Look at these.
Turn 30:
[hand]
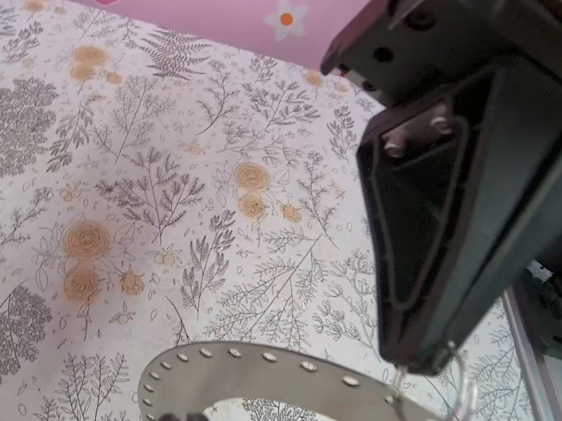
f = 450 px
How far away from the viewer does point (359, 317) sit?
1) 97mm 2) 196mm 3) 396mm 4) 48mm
3
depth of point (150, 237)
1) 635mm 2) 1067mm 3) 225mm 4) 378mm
4
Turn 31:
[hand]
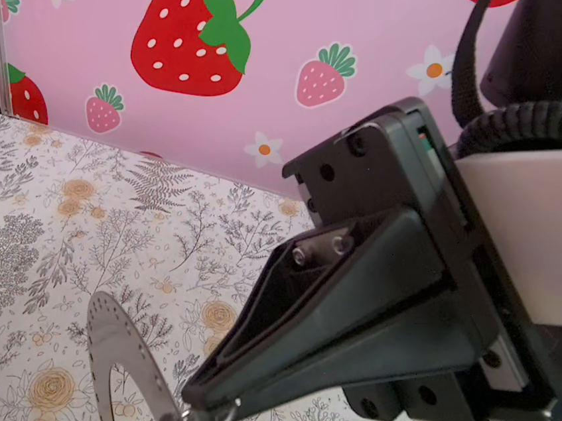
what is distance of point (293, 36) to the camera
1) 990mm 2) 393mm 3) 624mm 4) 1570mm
3
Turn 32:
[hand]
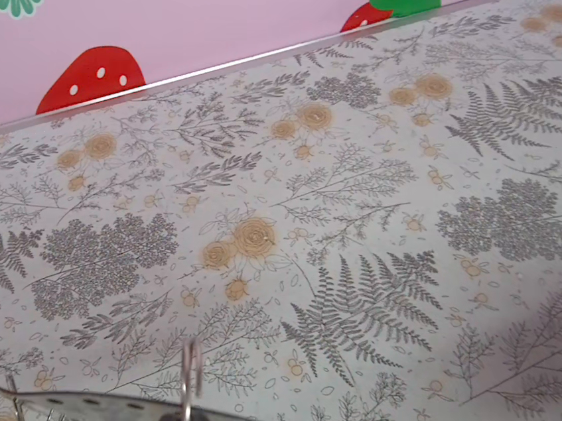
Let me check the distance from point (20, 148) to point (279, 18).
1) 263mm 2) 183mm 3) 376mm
3
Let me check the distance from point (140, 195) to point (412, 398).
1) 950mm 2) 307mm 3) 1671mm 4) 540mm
2
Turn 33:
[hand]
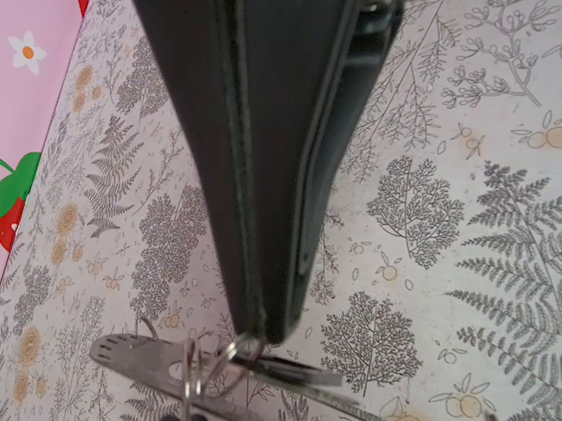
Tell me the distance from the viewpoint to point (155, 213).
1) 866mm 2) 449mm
2
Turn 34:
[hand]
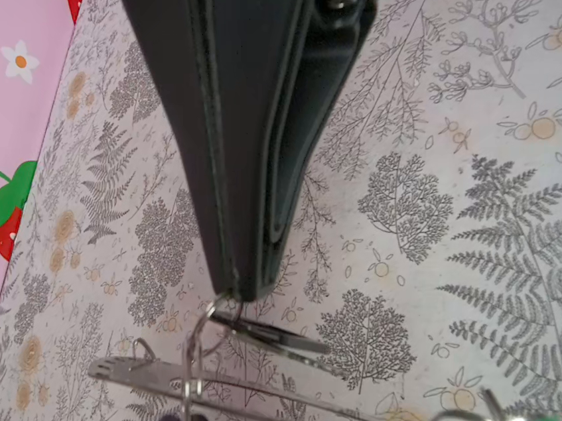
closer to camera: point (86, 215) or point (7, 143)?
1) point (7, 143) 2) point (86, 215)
2
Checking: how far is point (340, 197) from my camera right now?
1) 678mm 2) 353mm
2
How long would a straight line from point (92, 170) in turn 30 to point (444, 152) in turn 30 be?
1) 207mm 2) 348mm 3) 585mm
2
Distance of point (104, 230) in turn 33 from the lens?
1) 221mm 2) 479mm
2
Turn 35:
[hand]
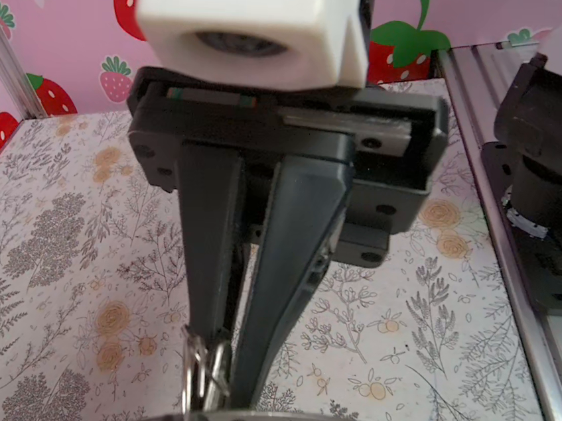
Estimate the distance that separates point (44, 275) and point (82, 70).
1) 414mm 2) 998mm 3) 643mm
1
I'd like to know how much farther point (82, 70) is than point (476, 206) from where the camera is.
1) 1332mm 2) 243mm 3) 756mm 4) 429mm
2
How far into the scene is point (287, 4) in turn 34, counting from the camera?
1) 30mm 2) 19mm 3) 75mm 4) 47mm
3
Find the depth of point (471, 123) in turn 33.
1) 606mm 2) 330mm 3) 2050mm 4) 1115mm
2
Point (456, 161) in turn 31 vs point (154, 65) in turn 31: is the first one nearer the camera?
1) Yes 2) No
1
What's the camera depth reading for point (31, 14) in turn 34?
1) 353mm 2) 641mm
2
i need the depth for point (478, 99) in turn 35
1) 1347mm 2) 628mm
2
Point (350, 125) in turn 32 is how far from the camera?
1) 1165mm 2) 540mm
2
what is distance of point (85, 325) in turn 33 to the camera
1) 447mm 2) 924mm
1
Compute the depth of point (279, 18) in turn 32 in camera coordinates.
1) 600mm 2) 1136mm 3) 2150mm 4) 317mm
1
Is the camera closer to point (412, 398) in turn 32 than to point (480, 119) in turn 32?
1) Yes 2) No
1
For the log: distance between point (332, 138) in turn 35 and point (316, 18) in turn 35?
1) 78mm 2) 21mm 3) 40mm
1
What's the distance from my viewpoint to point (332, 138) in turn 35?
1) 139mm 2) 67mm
1
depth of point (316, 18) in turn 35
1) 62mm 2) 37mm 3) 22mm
1
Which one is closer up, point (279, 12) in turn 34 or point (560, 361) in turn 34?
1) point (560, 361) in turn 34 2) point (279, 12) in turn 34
2
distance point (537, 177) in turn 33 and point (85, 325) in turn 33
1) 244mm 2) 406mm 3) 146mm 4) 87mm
2
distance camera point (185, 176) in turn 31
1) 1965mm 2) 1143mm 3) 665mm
3
